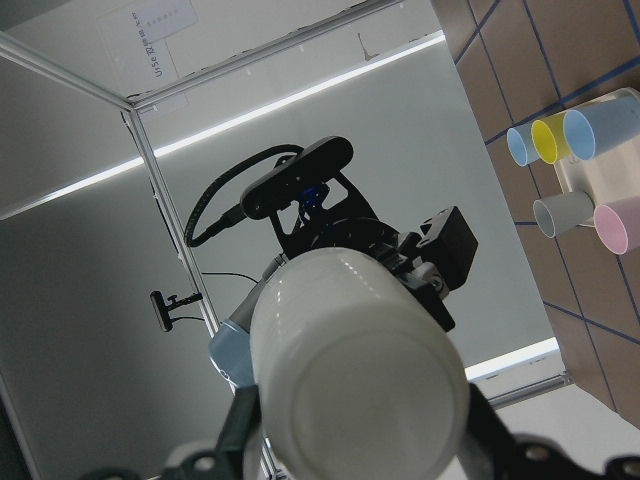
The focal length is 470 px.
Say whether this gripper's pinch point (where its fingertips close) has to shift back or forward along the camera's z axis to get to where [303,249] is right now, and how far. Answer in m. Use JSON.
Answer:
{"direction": "forward", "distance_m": 0.188}

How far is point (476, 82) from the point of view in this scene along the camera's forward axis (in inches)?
46.90

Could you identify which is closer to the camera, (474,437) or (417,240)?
(474,437)

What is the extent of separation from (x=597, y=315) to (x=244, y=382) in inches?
35.27

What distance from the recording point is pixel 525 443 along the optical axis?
11.2 centimetres

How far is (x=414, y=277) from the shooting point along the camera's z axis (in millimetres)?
225

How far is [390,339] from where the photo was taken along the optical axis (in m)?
0.136

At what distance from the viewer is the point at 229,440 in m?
0.121

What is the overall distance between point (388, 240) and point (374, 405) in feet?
0.583

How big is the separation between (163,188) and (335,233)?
1.194 m

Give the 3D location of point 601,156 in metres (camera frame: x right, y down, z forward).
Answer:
(0.468, -0.140, 0.776)

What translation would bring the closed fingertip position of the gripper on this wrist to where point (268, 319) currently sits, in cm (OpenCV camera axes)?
(-3.1, -2.9, 1.0)

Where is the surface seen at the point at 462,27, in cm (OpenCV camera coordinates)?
(34.6, -52.4, 114.4)

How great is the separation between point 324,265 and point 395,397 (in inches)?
2.42

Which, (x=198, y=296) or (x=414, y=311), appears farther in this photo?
(x=198, y=296)

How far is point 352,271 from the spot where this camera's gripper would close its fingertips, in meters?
0.047

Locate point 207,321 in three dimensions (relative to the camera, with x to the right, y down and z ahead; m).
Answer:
(-0.350, 0.249, 1.419)

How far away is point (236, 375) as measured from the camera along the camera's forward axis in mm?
418

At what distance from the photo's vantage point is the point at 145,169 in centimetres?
138.5

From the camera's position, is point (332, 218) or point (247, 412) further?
point (332, 218)

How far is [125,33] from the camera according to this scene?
258.0 centimetres

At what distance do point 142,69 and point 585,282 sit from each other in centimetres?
245.8

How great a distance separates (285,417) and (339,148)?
0.213 metres

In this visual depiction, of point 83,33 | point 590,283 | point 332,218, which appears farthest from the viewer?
point 83,33

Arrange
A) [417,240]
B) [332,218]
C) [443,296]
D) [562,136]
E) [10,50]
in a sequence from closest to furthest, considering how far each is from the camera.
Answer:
[443,296]
[417,240]
[332,218]
[562,136]
[10,50]

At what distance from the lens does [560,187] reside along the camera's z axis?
0.960m

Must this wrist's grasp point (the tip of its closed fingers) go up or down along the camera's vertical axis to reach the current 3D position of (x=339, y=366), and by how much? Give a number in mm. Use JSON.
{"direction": "up", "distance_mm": 21}
